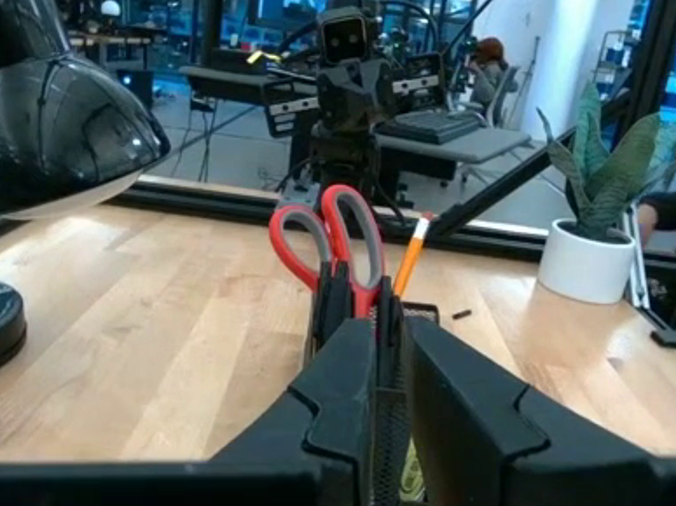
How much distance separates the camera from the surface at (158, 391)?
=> 39.5 centimetres
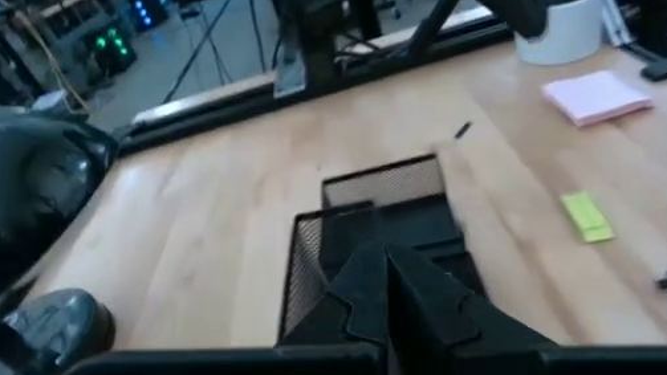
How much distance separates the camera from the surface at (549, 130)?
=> 42.4 centimetres
